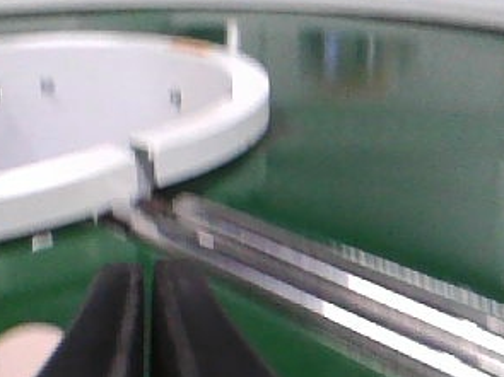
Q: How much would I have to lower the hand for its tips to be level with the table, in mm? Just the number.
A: 207
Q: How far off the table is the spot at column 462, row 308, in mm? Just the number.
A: 0
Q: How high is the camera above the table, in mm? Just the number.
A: 270
